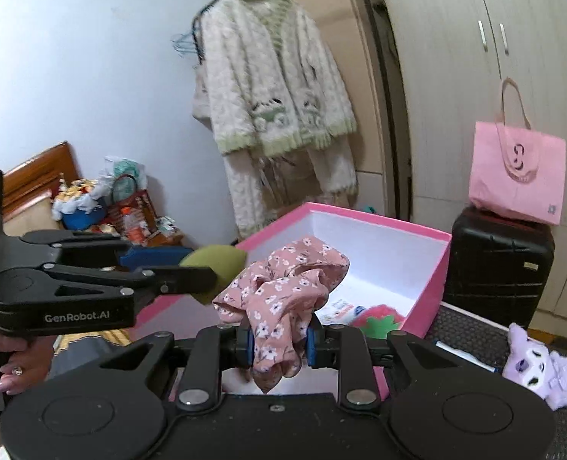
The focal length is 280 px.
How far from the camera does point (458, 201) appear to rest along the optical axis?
877 mm

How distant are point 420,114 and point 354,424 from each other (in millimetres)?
1015

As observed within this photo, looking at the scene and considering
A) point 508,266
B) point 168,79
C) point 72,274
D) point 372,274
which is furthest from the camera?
point 168,79

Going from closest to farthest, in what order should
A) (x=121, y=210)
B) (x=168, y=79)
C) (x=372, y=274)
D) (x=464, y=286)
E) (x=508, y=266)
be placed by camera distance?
(x=372, y=274) → (x=508, y=266) → (x=464, y=286) → (x=121, y=210) → (x=168, y=79)

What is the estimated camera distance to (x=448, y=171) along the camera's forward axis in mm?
859

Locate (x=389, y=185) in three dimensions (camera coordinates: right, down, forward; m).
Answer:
(0.471, -0.202, 1.200)

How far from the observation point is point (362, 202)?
1.316 m

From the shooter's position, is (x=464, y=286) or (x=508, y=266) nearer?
(x=508, y=266)

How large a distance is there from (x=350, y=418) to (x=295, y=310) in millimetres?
69

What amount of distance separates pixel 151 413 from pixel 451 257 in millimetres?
911

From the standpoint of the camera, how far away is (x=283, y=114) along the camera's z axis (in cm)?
91.7

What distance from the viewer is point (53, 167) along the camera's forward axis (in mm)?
936

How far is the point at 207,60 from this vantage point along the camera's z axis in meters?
0.804

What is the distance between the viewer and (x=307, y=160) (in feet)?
4.419

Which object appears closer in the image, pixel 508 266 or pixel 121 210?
pixel 508 266

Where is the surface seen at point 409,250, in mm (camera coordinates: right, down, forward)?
(148, 22, 311)

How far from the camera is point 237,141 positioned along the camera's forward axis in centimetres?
86.3

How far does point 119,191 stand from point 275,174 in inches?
32.16

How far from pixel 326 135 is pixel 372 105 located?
9.84 inches

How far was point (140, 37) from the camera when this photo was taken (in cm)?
103.9

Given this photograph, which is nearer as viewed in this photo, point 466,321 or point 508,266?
point 466,321

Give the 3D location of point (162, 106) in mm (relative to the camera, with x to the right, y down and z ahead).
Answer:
(-600, -630, 1239)

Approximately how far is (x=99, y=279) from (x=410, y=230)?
29.9 centimetres
